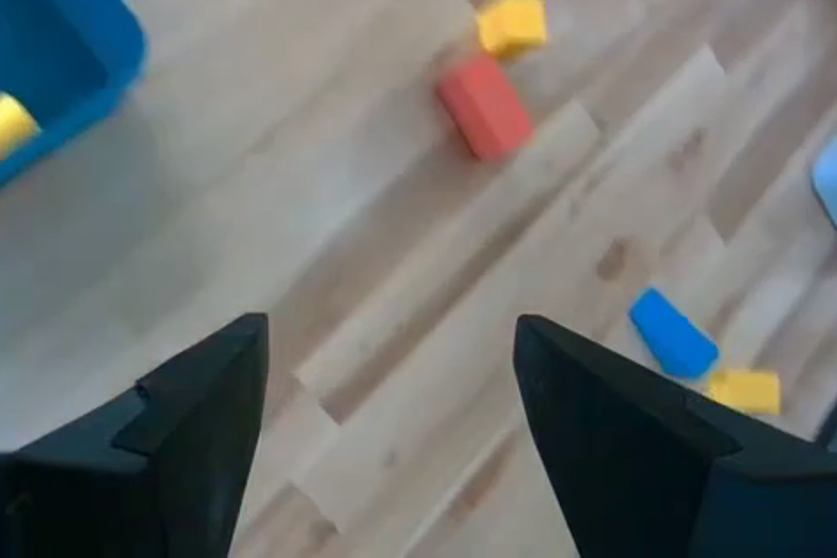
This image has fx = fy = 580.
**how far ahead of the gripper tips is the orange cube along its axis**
About 26.4 centimeters.

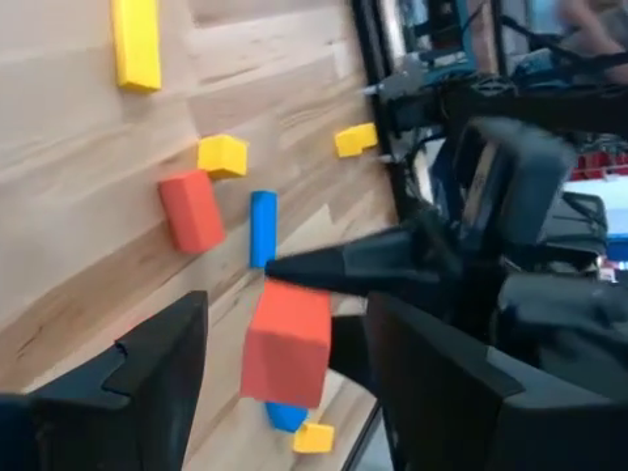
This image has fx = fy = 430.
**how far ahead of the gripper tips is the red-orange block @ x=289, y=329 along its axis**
About 3.5 centimeters.

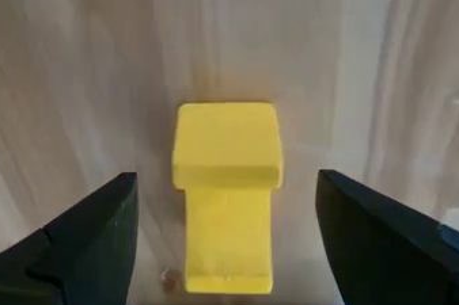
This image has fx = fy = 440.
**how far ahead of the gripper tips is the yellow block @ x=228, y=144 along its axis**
About 2.4 centimeters.

